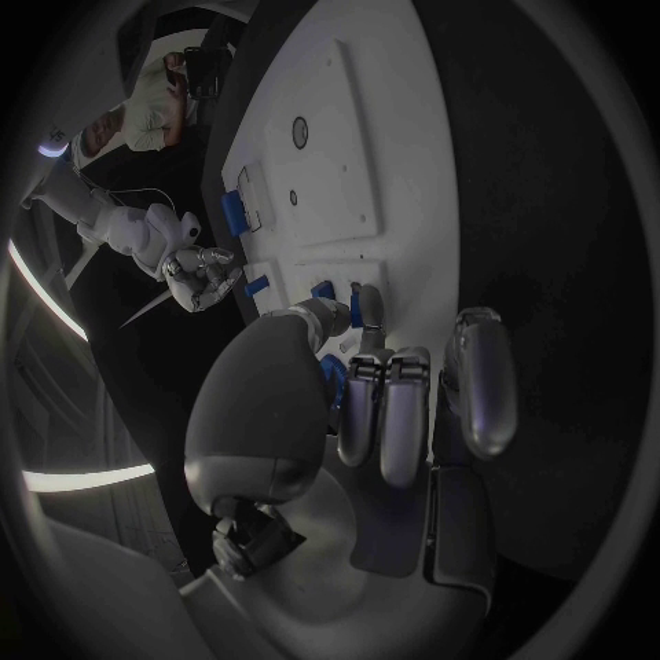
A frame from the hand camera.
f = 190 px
Input: From where this photo was taken, how far away is the point at (391, 271)? A rough figure will do.
Output: Approx. 5 inches.
Input: How far does the point at (304, 202) lie from the point of view of this shot? A rough figure will do.
Output: Approx. 6 inches.
Input: At what distance from the camera does the point at (173, 260) appear? A rough figure will do.
Output: Approx. 10 inches.
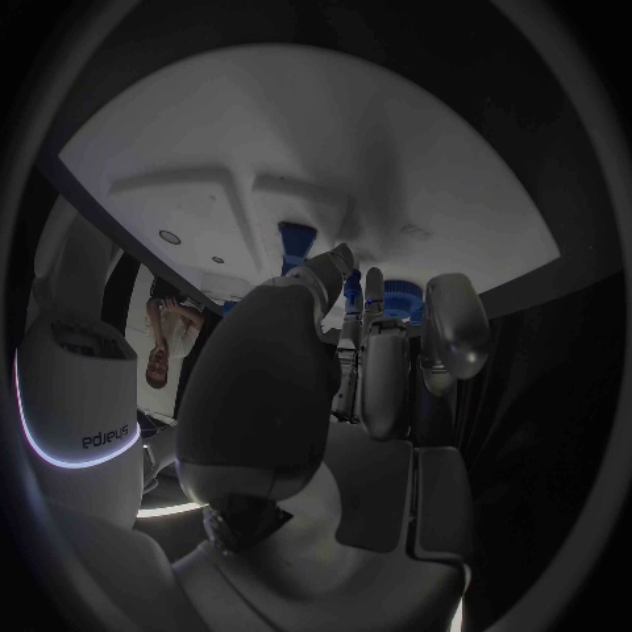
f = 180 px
Input: From where this photo was taken, how far away is the point at (317, 240)? A rough figure will do.
Output: Approx. 5 inches.
Input: How far does the point at (225, 273) lie from the point of view of this shot? A rough figure will do.
Output: Approx. 9 inches.
Input: At what distance from the camera does the point at (194, 238) appear? A rough figure will do.
Output: Approx. 5 inches.
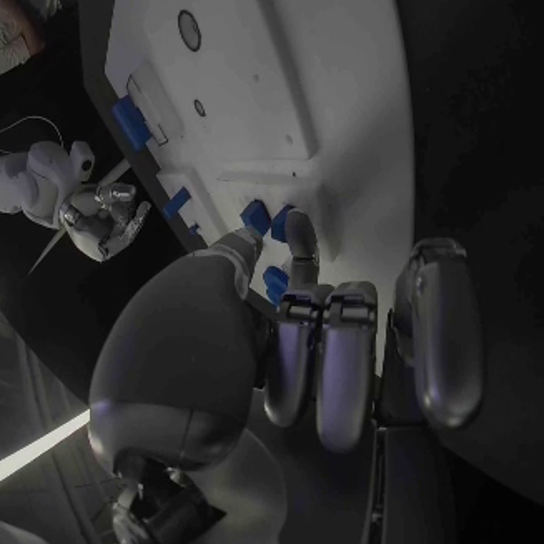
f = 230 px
Input: From where this photo was taken, how far away is the point at (451, 140)? A rough figure will do.
Output: Approx. 3 inches.
Input: How far does the point at (212, 40) lie from the point of view of this shot? A rough figure will do.
Output: Approx. 4 inches.
Input: At what distance from the camera does the point at (296, 180) appear? A rough figure will do.
Output: Approx. 6 inches.
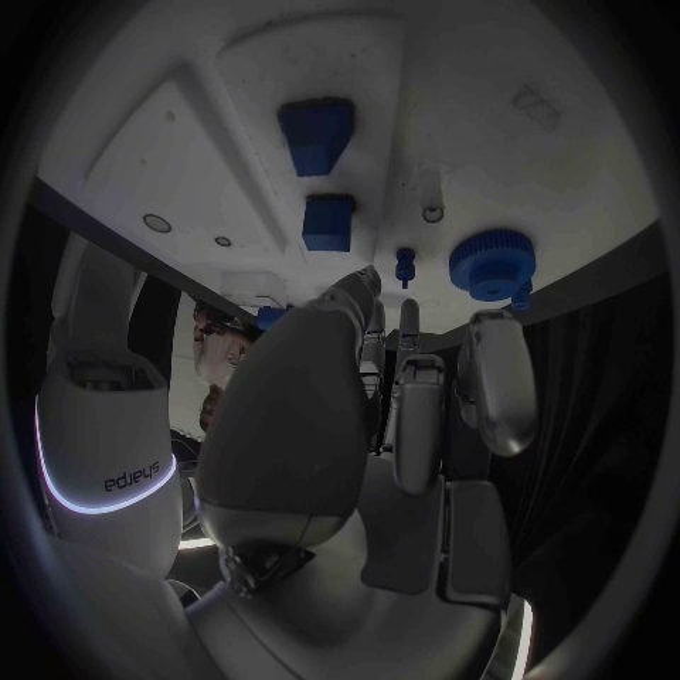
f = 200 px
Input: From where this photo was taken, how far away is the point at (213, 223)? A rough figure will do.
Output: Approx. 4 inches.
Input: How far does the point at (395, 162) lie from the point of view of this shot? A rough figure will do.
Output: Approx. 3 inches.
Input: At what distance from the camera does the point at (353, 128) appear? A rough figure will do.
Output: Approx. 2 inches.
